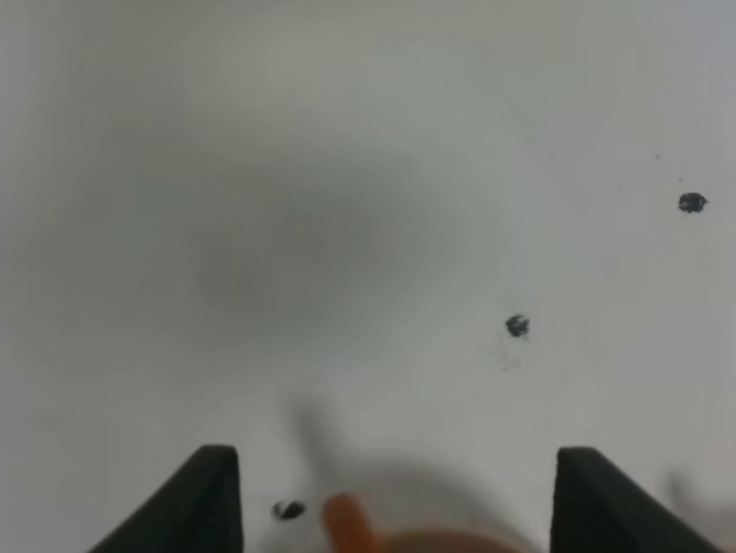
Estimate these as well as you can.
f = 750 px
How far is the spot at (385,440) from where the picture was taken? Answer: 238 millimeters
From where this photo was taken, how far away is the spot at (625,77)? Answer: 275 millimeters
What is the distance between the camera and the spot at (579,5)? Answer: 280 millimeters
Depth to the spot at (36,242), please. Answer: 240 millimeters
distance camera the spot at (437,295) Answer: 250 millimeters
